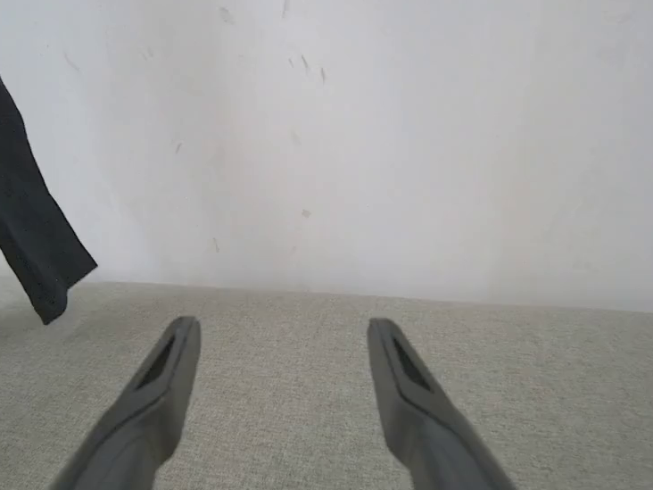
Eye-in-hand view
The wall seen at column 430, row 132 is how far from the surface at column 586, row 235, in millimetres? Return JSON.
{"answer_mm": 199}

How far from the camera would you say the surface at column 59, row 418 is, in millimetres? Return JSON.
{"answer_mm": 260}

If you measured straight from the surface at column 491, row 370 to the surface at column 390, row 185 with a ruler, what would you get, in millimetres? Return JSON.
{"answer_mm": 242}

